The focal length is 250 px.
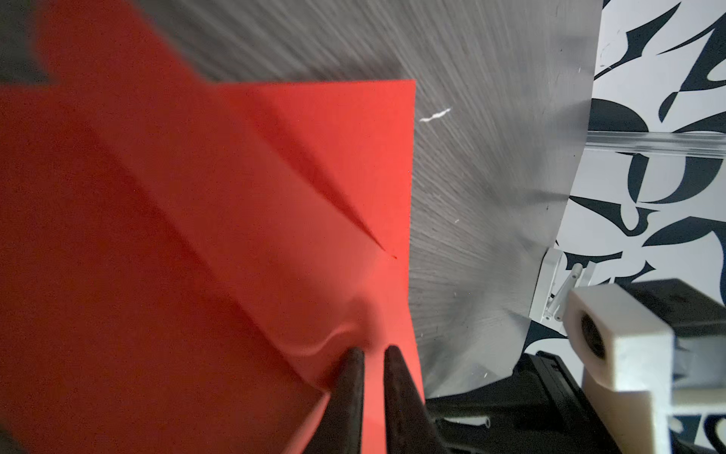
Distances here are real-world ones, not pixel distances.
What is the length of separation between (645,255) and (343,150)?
2.654ft

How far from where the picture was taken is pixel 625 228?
60.0 centimetres

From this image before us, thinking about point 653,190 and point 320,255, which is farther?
point 653,190

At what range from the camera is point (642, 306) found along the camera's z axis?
10.3 cm

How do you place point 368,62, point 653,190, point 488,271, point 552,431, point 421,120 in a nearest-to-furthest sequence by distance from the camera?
point 368,62, point 421,120, point 552,431, point 488,271, point 653,190

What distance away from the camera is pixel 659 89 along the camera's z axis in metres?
0.485

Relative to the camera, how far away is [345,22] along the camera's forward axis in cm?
6.3

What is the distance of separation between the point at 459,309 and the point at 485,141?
111mm

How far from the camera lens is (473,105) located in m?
0.126

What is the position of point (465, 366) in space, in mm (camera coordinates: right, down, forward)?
(90, 132, 241)

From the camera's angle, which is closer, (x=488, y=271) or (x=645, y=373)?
(x=645, y=373)

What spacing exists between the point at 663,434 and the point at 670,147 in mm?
770

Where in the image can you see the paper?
(235, 197)

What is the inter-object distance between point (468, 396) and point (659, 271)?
71.1 cm

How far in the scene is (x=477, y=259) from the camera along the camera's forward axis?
0.188 m

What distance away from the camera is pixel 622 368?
0.099 meters

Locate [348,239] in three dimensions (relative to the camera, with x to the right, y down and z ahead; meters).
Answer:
(-0.007, 0.006, 0.081)

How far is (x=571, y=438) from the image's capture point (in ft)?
0.395
